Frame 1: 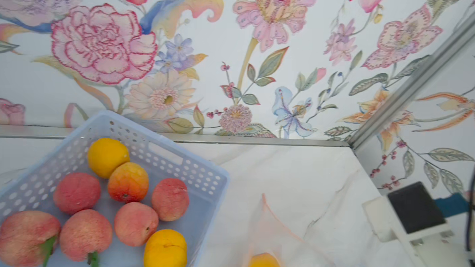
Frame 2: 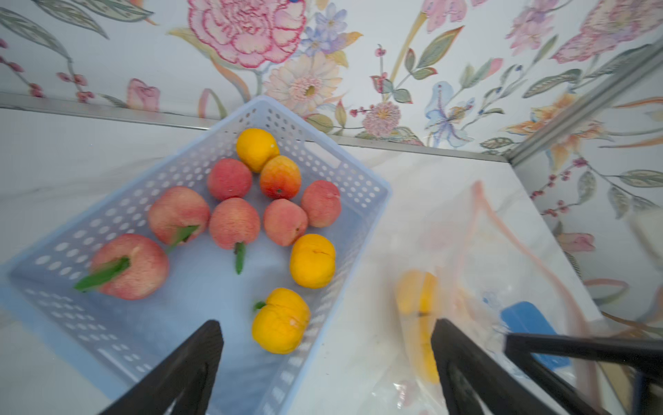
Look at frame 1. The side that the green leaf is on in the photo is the right.
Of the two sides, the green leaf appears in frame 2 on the left.
